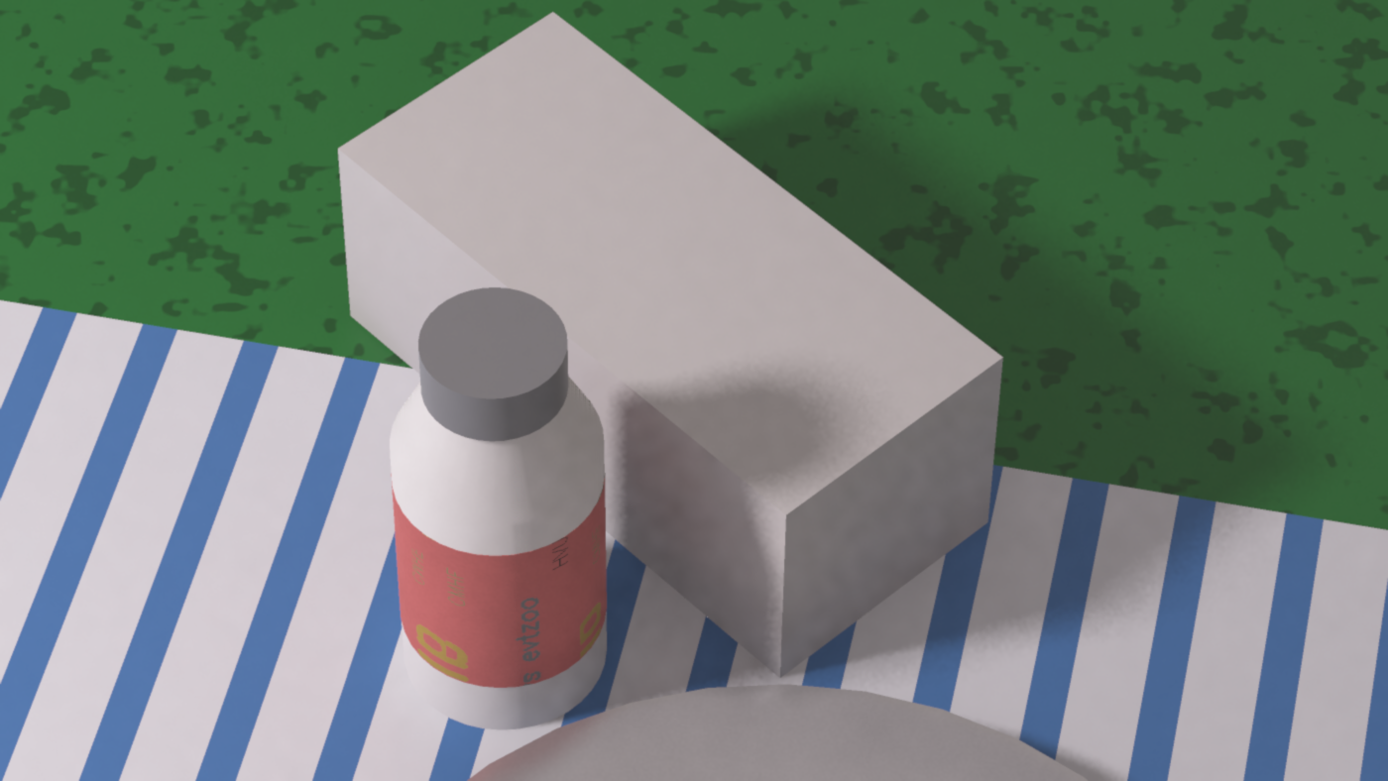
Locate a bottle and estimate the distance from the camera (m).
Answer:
(500, 516), 0.893 m

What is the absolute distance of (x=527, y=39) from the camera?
1.01m

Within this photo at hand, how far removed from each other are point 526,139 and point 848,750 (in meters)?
0.16

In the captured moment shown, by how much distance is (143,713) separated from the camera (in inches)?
37.34

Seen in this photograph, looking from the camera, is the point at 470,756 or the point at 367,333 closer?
the point at 470,756

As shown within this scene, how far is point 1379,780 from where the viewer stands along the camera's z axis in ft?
3.08

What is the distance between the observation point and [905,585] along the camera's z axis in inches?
38.31

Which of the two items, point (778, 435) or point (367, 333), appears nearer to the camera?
point (778, 435)

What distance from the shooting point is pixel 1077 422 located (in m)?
1.00

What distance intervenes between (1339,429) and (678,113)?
167 millimetres

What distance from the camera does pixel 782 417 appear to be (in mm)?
931

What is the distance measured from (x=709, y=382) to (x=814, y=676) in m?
0.07

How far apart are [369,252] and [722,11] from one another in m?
0.14

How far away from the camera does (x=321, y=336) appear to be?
102.1 centimetres

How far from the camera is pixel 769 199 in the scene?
3.193 feet

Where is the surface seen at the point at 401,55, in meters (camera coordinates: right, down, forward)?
(-0.072, -0.082, 1.082)

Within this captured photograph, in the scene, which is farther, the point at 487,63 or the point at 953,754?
the point at 487,63

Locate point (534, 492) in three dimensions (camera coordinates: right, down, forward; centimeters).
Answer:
(-3.2, 2.1, 89.3)
